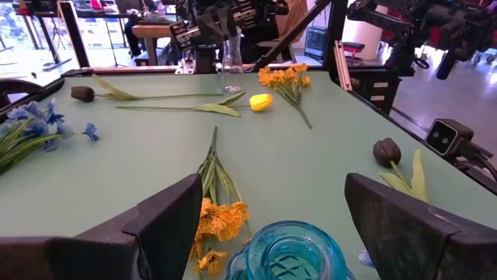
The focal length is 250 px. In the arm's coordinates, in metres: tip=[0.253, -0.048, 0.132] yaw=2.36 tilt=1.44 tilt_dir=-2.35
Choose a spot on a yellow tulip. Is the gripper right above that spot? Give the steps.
Yellow tulip: at (261, 100)
Going straight down, the gripper lands: below the picture
Gap right in the picture: about 0.010 m
Gap up in the picture: about 0.403 m
Picture right, in the arm's axes = (cos(yaw), sin(yaw)) = (cos(2.36), sin(2.36)) = (-0.710, 0.704)
Picture up, in the arm's axes = (-sin(yaw), cos(yaw)) = (-0.704, -0.710)
Move = gap right * picture right + gap up * picture up = 0.010 * (-0.710, 0.704) + 0.403 * (-0.704, -0.710) = (-0.291, -0.279) m
Target = tip + move = (0.253, -0.048) + (-0.291, -0.279) = (-0.038, -0.327) m
Distance to move = sqrt((-0.291)^2 + (-0.279)^2) = 0.403 m
Lined up (within 0.02 m)? 0.403 >= 0.02, so no
